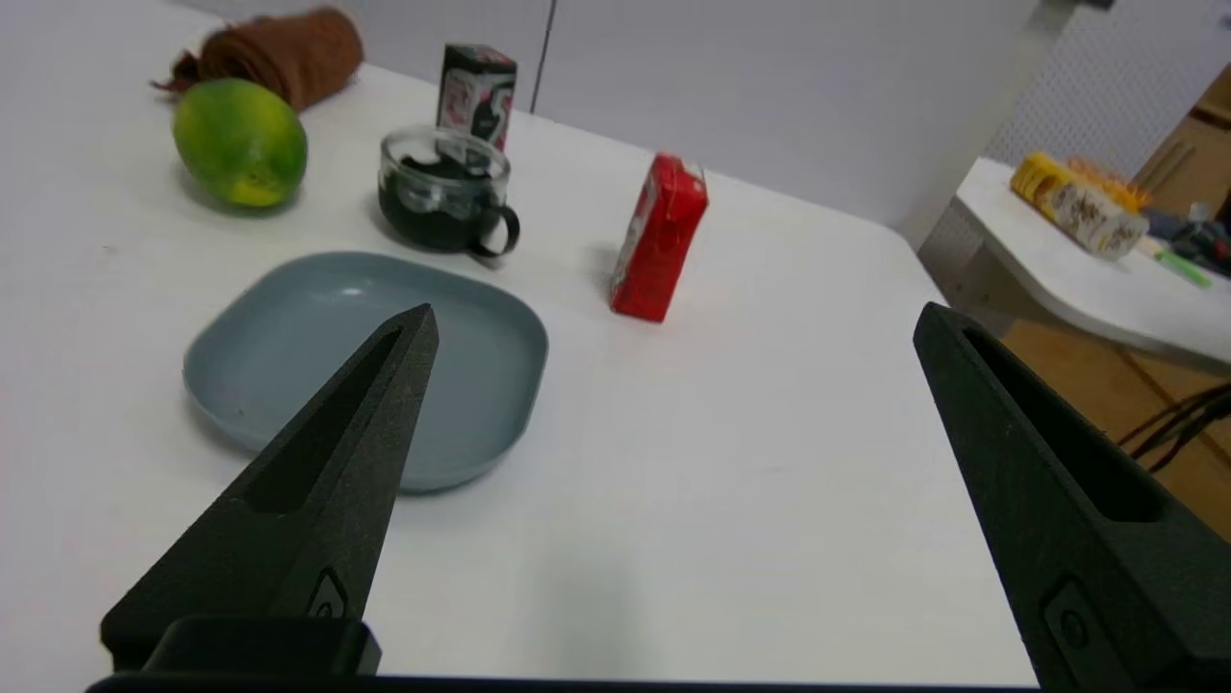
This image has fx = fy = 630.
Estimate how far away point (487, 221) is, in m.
0.377
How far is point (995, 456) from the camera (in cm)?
9.1
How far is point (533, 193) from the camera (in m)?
0.484
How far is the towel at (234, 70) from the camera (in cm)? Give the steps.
Physical size: about 15.5 cm
Opposite edges: (156, 83), (364, 51)
Apparent size = sqrt((364 - 156)^2 + (83 - 51)^2) = 210 px
Depth = focal length * physical size / apparent size = 630 * 15.5 / 210 = 46.5 cm
